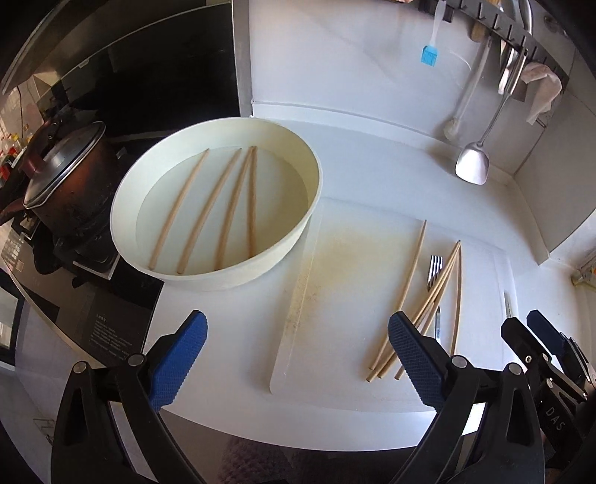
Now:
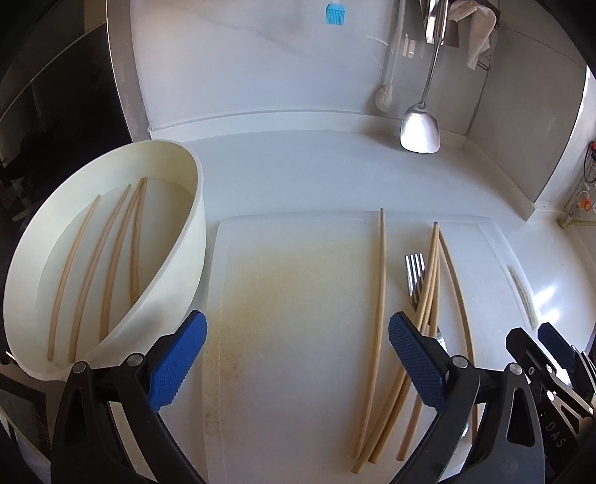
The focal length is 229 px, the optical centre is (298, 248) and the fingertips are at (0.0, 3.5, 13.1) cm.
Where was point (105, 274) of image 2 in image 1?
[221, 218]
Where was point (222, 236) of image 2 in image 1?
[318, 209]
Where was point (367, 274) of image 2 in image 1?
[405, 260]
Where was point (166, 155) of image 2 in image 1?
[281, 137]
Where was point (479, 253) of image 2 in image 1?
[485, 273]
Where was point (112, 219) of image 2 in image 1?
[226, 173]
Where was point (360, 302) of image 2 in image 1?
[397, 275]
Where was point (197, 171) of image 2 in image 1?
[318, 165]
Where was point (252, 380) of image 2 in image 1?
[323, 305]
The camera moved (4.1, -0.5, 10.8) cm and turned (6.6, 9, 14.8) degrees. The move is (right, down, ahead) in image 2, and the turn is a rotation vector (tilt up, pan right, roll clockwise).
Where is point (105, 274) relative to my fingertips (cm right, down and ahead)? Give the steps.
Match in image 1: (221, 218)
Lens distortion: too large to triangulate
Depth: about 16.6 cm
Right of the camera: about -19.1 cm
Down from the camera: about 2.5 cm
Offset = (right, down, depth) - fingertips = (-19.1, 2.5, 16.6) - (0.0, 3.5, 13.1) = (-19.1, -1.0, 3.5) cm
If I closed now, would that point be between the fingertips? no
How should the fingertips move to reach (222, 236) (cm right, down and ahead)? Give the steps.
Match in image 1: (318, 209)
Lens distortion: small
Corrected for the turn = (318, 209) rotated by (-6.6, -9, -14.8) degrees = (275, 236)
Shift in x = 275 - 222 = 53 px
Pixels from centre = 275 - 298 = -23 px
Depth = (focal length * move right - pixels from centre * move ahead) / shift = (229 * 4.1 - (-23) * 10.8) / 53 = (938.9 - (-248.4)) / 53 = 1187.3 / 53 = 22.4 cm
Right of the camera: about -7.7 cm
Down from the camera: about -1.3 cm
Offset = (right, down, depth) - fingertips = (-7.7, -1.3, 22.4) - (0.0, 3.5, 13.1) = (-7.7, -4.8, 9.3) cm
If I closed now, would that point be between the fingertips? no
